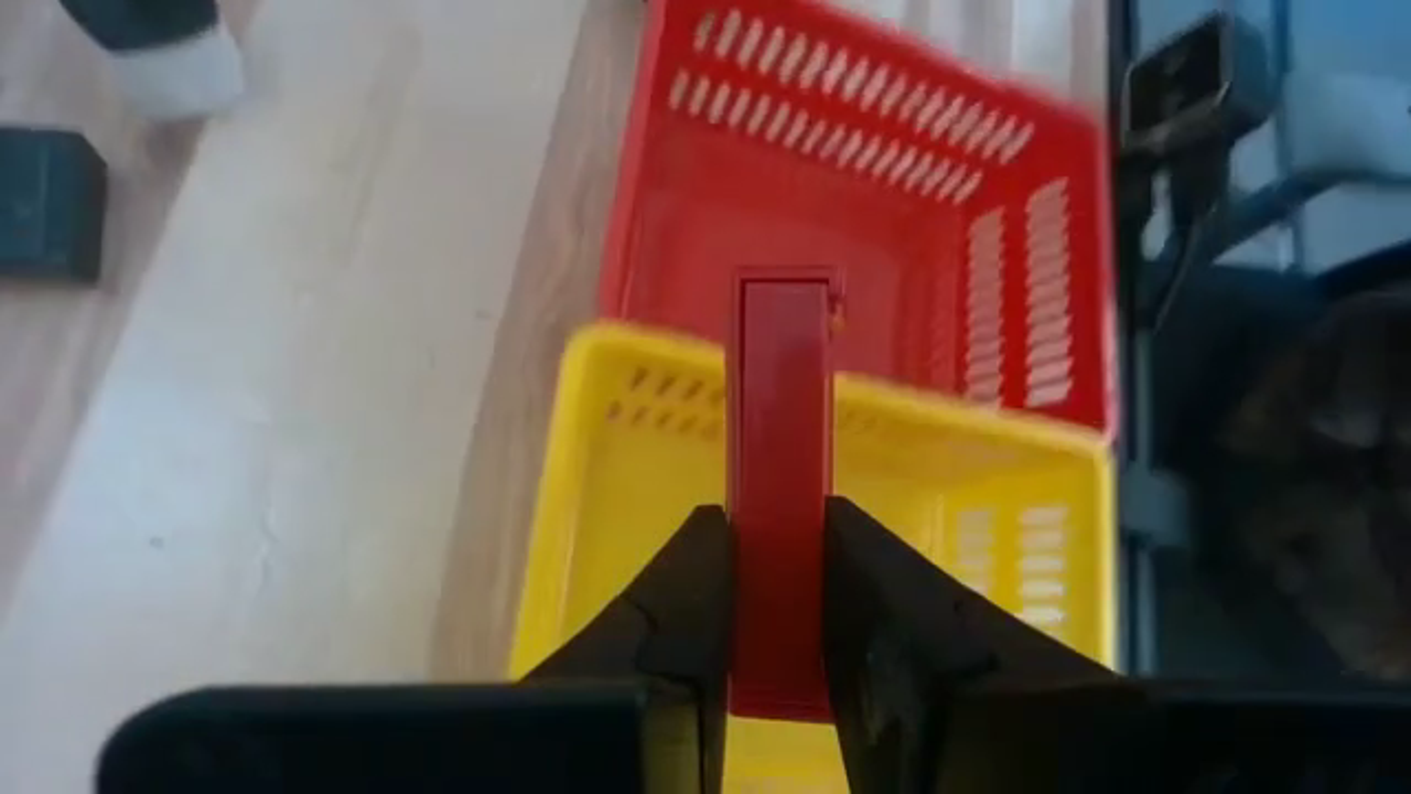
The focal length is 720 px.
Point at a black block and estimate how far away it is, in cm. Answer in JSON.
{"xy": [51, 164], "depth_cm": 16.5}
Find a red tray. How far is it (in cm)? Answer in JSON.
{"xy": [830, 153], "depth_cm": 25.0}
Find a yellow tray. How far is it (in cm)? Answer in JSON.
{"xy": [982, 481], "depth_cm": 22.4}
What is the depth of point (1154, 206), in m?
0.304
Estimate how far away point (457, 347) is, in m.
0.203
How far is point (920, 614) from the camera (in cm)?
7.0
